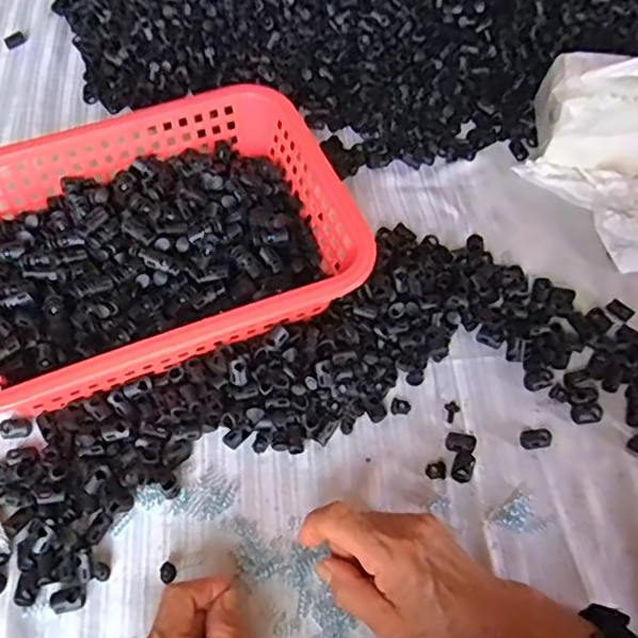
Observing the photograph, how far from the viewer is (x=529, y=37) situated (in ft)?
2.076

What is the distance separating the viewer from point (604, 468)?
458 millimetres

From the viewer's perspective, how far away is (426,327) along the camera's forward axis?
0.492 meters

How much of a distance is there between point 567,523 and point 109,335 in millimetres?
339

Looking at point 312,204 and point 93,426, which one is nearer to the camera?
point 93,426

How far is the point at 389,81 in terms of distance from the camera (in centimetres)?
62.5

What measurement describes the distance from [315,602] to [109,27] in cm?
56.3

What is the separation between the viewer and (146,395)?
457 mm

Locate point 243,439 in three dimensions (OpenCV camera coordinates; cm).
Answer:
(-5.3, 8.5, 44.4)

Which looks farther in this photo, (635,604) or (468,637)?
(635,604)

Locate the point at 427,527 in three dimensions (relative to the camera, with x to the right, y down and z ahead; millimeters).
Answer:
(62, 121, 366)

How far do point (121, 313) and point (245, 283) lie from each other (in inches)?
3.52

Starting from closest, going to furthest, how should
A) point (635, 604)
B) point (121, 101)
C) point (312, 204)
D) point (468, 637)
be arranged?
1. point (468, 637)
2. point (635, 604)
3. point (312, 204)
4. point (121, 101)

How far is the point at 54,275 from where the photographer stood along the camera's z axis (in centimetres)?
44.9

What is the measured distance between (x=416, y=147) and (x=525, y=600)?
1.298 ft

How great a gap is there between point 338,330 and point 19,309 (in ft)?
0.739

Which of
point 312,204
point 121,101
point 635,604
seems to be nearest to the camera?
point 635,604

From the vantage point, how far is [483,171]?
597 millimetres

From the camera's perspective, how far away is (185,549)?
40.8 centimetres

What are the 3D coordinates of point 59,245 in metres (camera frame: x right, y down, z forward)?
(-0.191, -0.053, 0.465)

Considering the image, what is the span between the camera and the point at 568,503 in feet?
1.449

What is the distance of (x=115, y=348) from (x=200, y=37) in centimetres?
34.2

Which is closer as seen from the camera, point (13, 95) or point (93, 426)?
point (93, 426)
